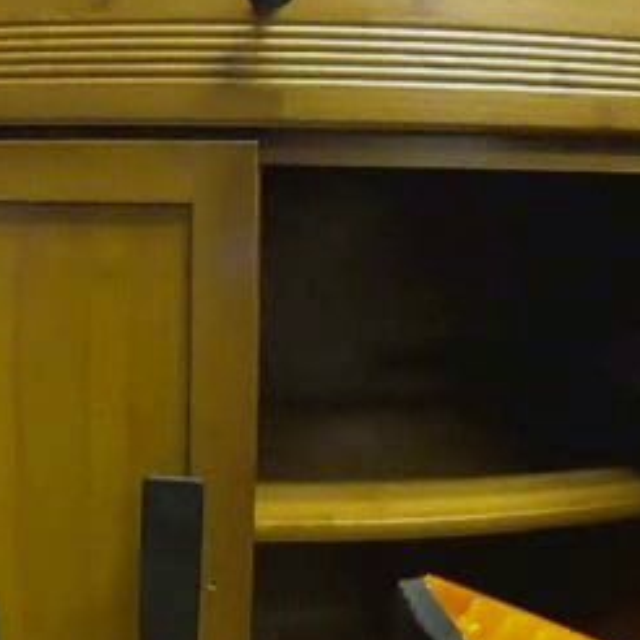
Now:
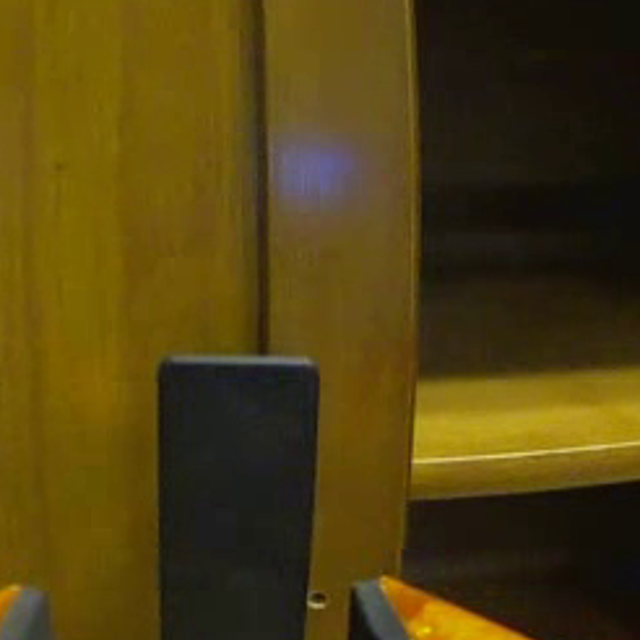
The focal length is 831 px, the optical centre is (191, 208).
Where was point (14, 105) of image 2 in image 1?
[79, 365]
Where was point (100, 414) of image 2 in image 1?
[116, 501]
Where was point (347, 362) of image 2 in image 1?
[220, 482]
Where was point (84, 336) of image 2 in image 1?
[109, 466]
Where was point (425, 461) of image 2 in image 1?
[262, 524]
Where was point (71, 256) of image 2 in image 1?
[104, 432]
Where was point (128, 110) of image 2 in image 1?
[131, 370]
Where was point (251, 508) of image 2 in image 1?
[177, 541]
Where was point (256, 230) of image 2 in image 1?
[186, 424]
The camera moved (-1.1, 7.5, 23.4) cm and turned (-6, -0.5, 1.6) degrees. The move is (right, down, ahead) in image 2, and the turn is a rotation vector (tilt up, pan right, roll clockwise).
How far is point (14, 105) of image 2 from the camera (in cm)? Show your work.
Same point in image 1: (79, 365)
Lens distortion: too large to triangulate
Estimated depth ≈ 18.6 cm
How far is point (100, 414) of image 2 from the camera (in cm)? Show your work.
Same point in image 1: (116, 501)
Lens distortion: too large to triangulate
Estimated depth ≈ 19.0 cm
